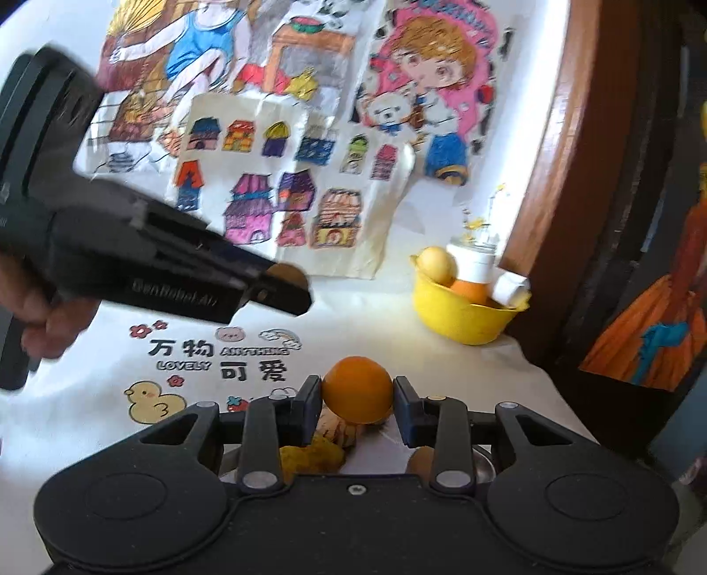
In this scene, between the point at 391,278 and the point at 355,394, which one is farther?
the point at 391,278

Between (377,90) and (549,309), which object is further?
(549,309)

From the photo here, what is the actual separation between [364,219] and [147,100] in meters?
0.392

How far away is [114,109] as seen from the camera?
30.1cm

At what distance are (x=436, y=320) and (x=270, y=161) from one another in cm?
34.7

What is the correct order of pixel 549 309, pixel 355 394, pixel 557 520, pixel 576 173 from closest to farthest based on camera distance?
pixel 557 520 < pixel 355 394 < pixel 576 173 < pixel 549 309

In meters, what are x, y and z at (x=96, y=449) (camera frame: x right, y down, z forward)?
(-0.236, 0.130, 0.207)

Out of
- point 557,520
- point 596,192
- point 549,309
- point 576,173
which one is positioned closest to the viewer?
point 557,520

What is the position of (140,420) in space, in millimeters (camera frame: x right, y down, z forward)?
(-210, 111, 255)

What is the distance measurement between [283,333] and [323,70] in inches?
15.04

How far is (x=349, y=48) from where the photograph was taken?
0.376 m

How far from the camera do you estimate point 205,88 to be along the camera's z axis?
1.128ft

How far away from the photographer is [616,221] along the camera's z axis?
1.770ft

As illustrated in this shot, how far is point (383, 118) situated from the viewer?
454mm

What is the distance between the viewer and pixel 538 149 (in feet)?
1.601

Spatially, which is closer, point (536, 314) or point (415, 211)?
point (415, 211)

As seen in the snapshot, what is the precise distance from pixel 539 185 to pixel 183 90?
58.8 centimetres

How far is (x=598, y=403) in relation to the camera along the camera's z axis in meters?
0.769

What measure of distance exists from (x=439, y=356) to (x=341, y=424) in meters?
0.242

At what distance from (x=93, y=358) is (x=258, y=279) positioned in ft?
0.987

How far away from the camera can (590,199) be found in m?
0.504

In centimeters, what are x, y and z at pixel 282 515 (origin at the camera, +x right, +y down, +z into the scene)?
(-1.3, 3.5, 4.7)

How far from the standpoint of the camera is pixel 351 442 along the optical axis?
11.26 inches
